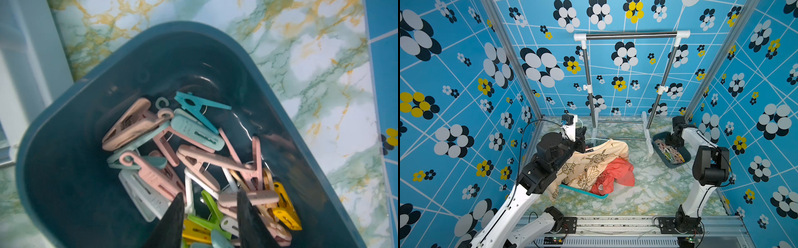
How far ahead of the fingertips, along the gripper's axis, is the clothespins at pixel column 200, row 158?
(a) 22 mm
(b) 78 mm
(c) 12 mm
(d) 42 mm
(d) 42 mm
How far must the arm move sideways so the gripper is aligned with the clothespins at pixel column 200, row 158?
left: 7 mm
